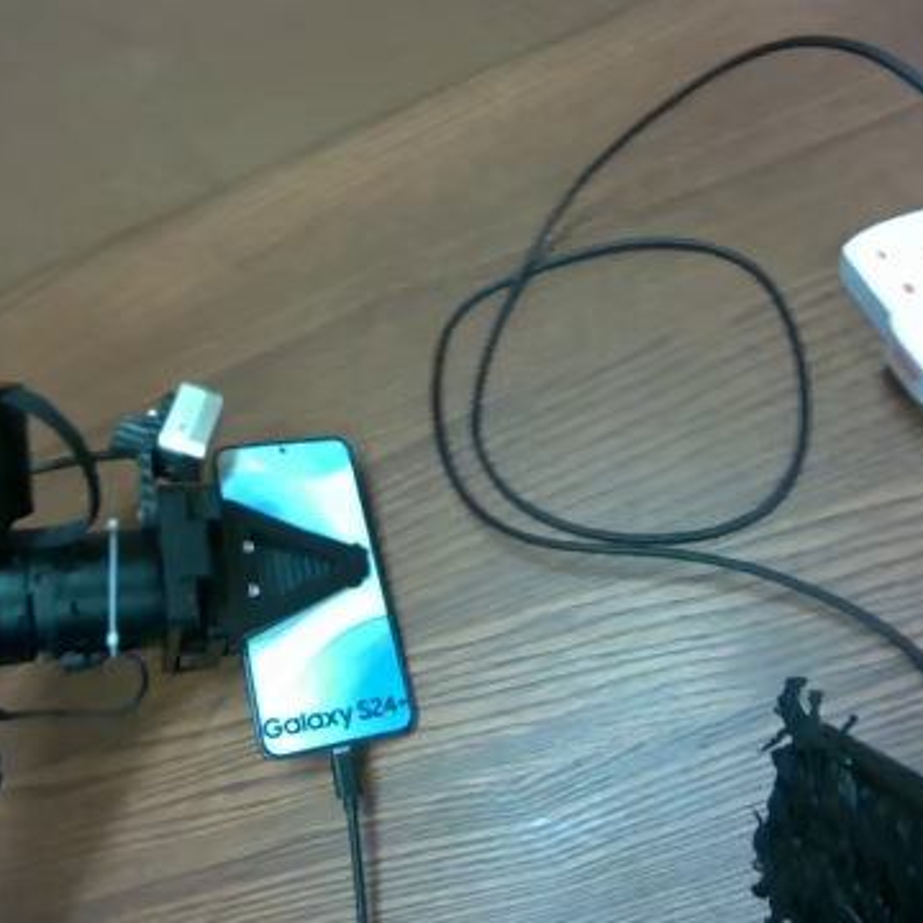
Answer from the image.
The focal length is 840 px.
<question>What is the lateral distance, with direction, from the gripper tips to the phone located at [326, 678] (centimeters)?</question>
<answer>2.7 centimeters to the left.</answer>
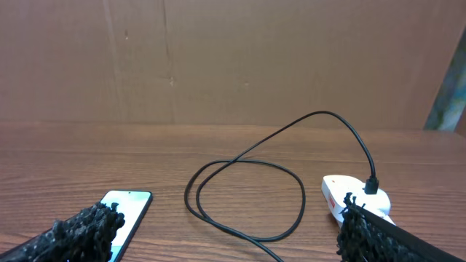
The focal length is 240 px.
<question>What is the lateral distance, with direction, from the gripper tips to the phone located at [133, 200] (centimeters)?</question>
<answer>15.1 centimeters to the left.</answer>
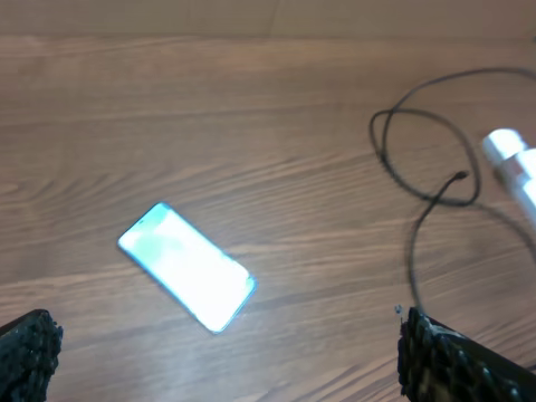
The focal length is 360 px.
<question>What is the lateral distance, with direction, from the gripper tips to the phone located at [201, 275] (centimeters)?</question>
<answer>3.7 centimeters to the left.</answer>
